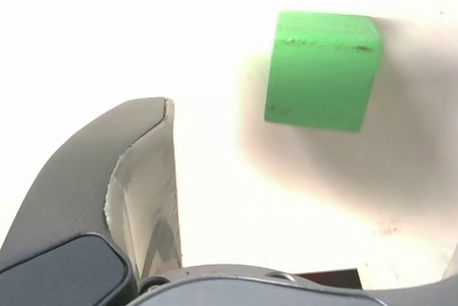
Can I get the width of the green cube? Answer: approximately 3.9 cm
